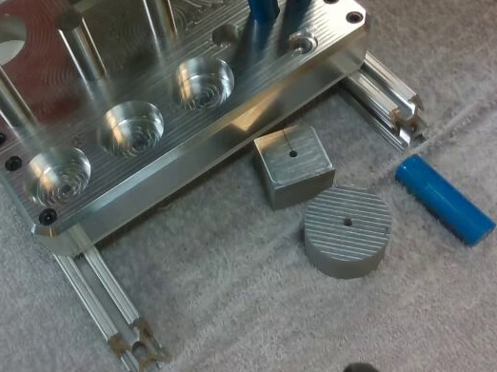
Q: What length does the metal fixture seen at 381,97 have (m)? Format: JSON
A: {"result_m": 0.062}
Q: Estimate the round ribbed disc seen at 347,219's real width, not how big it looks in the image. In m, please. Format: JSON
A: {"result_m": 0.047}
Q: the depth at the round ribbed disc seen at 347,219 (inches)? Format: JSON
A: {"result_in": 13.2}
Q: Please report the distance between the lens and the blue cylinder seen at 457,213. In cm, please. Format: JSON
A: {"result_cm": 34.3}
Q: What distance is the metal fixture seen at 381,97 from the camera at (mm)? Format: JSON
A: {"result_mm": 375}
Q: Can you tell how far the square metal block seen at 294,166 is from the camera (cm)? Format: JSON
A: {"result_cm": 35.5}
